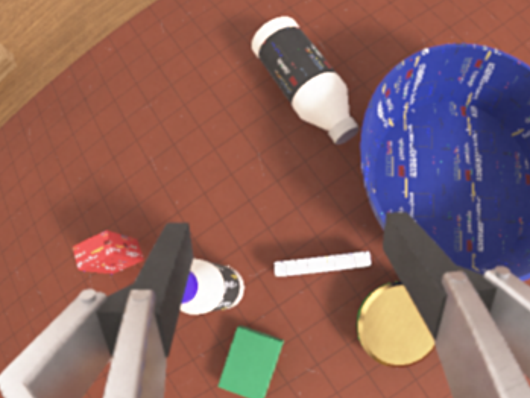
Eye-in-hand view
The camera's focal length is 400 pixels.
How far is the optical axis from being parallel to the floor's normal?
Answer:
16 deg
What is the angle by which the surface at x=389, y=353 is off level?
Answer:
1 deg
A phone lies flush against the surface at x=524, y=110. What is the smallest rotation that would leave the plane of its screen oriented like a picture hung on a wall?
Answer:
11 deg
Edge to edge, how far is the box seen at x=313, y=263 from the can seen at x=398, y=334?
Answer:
2.5 cm
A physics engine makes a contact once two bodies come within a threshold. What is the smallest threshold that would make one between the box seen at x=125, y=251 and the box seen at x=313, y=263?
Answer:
15.7 cm
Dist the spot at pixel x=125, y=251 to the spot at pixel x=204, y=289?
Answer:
13.9 cm
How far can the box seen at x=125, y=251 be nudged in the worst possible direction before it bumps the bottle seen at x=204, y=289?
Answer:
7.6 cm
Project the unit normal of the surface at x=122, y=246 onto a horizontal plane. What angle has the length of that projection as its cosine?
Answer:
0 deg
